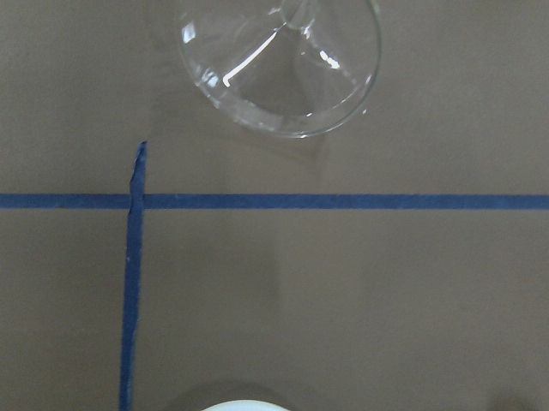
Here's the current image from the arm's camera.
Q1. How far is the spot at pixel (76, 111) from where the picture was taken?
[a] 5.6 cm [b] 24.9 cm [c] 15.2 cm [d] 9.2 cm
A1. b

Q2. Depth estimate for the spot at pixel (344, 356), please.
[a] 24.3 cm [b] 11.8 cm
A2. a

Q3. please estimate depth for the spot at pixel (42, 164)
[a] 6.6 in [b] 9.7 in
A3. b

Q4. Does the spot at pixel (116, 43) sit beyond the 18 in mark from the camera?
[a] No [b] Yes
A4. a

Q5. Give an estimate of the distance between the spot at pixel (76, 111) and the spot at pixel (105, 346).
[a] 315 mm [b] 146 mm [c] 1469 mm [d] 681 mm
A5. b

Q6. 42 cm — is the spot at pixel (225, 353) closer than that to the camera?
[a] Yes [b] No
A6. a

